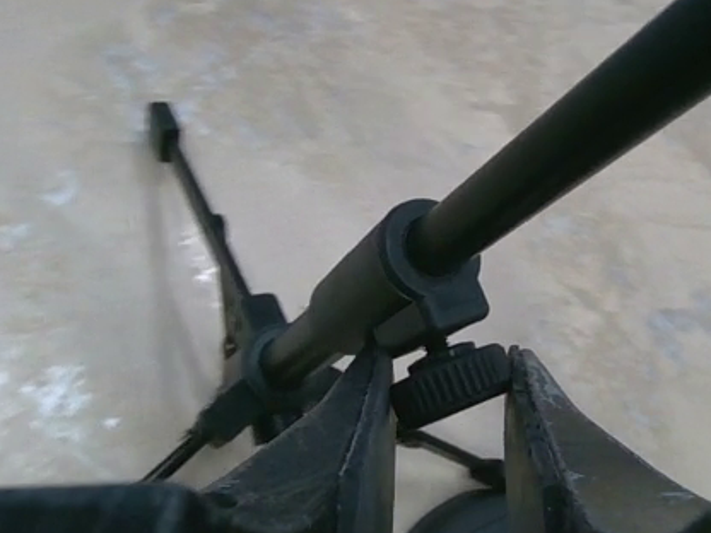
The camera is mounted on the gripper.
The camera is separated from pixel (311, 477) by 84 mm.
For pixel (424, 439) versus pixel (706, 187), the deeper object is pixel (706, 187).
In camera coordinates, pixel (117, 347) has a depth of 260 mm.
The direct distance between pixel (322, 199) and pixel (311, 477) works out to 232 mm.
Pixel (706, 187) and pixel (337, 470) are 388 mm apart.
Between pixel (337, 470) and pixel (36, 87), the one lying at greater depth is pixel (36, 87).
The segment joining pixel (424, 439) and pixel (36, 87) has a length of 192 mm.
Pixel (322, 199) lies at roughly 310 mm from the camera.
